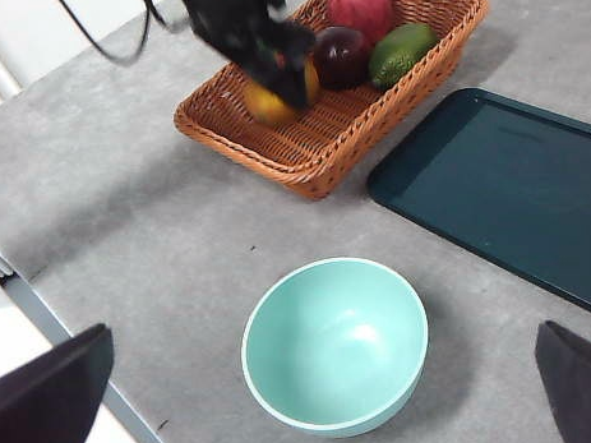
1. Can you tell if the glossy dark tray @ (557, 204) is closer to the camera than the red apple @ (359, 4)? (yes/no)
Yes
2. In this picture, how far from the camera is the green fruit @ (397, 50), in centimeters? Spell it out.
Fifty-three centimetres
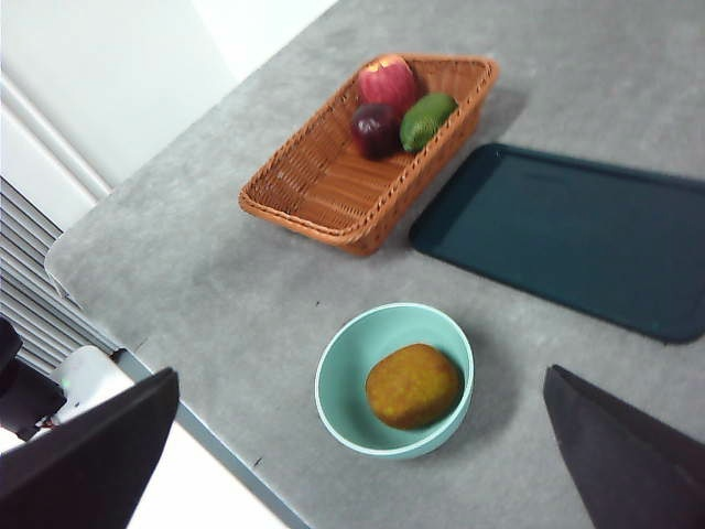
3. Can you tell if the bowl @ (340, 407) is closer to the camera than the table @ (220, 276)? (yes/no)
Yes
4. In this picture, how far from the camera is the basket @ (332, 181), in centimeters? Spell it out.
Sixty centimetres
